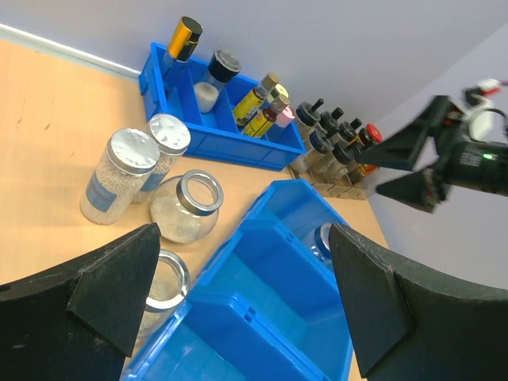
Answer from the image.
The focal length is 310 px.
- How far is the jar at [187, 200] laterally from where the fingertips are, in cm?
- 9 cm left.
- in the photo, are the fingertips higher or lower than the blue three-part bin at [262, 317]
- Higher.
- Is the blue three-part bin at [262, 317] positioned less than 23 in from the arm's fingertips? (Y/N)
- Y
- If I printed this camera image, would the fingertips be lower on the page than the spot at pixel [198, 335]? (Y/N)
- N.
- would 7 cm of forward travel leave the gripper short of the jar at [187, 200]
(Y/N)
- Y
